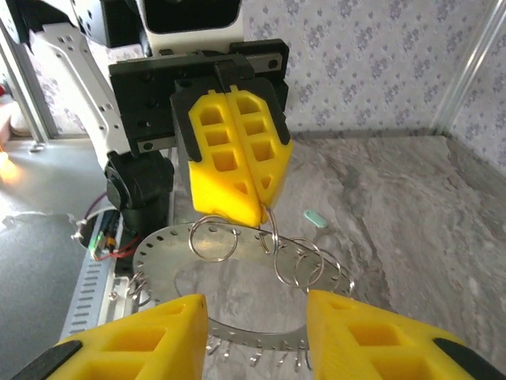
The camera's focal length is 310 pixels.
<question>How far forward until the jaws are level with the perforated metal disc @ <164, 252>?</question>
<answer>2.2 inches.</answer>
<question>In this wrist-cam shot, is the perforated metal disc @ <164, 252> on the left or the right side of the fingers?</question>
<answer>Left.</answer>
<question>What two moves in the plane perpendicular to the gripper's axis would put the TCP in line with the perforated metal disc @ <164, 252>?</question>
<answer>Left 1.8 inches; down 0.8 inches.</answer>
